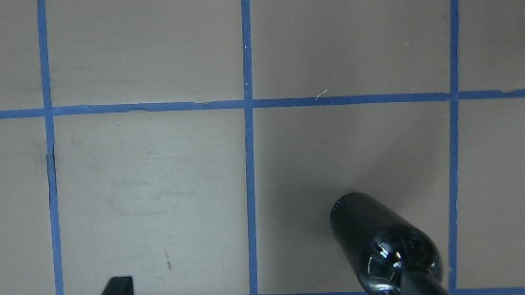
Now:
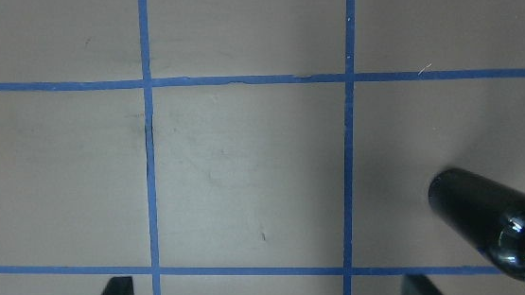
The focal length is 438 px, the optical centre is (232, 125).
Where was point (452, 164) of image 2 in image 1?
[352, 188]
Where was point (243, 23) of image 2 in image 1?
[142, 51]
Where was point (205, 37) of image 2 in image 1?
[105, 65]
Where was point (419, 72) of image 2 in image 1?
[316, 97]
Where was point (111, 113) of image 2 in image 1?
[12, 143]
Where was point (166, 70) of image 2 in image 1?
[66, 98]
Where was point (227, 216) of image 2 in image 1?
[132, 244]
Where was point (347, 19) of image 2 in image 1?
[244, 47]
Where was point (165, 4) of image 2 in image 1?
[64, 33]
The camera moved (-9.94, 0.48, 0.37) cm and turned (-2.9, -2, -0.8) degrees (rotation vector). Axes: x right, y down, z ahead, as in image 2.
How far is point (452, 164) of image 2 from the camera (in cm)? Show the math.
In image 1: (352, 188)
Lens distortion: small
Without the rotation = (352, 188) rotated by (2.9, 2, 0.8) degrees = (367, 168)
Disparity in x = 367 - 452 = -85 px
Pixels from centre = 367 - 232 = 135 px
Depth = (focal length × move right - pixels from centre × move ahead) / disparity = (438 × (-9.94) - 135 × 0.37) / (-85) = (-4353.72 - 49.95) / (-85) = -4403.67 / (-85) = 51.8 cm
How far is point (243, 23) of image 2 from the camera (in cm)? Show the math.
In image 1: (142, 51)
Lens distortion: small
Without the rotation = (142, 51) rotated by (2.9, 2, 0.8) degrees = (158, 27)
Disparity in x = 158 - 243 = -85 px
Pixels from centre = 158 - 232 = -74 px
Depth = (focal length × move right - pixels from centre × move ahead) / disparity = (438 × (-9.94) - (-74) × 0.37) / (-85) = (-4353.72 - (-27.38)) / (-85) = -4326.34 / (-85) = 50.9 cm
